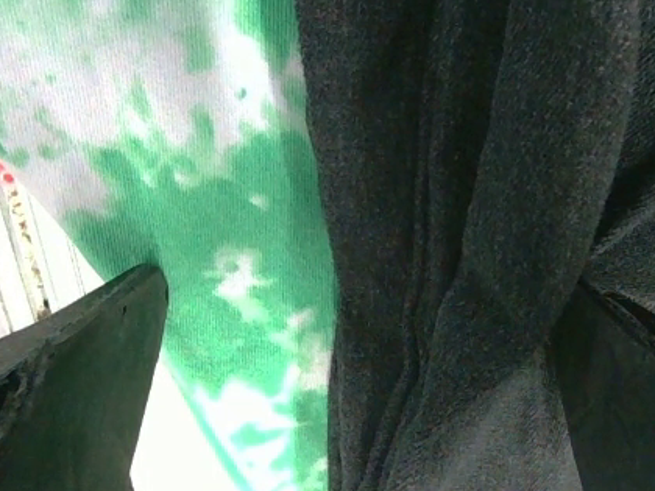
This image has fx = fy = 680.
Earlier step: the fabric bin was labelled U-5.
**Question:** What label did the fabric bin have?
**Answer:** The fabric bin was labelled U-5.

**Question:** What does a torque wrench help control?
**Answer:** How tightly a bolt is turned

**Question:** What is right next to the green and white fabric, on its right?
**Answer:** Dark fabric

**Question:** From the camera, how far is the point at 28,234 in cm? Round it. Answer in a sentence.
**Answer:** That's 26 cm.

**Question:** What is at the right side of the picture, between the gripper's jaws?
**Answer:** It is a piece of dark grey or black fabric.

**Question:** Identify whichever of the point at 488,323 and the point at 13,220 lies farther from the camera. Answer in a sentence.
**Answer:** That would be the point at 13,220.

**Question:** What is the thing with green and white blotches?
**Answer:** Tie-dye style fabric

**Question:** How far does the point at 13,220 sit from the point at 488,323 in cm? Round it. Tell me briefly.
**Answer:** Close to 20 cm.

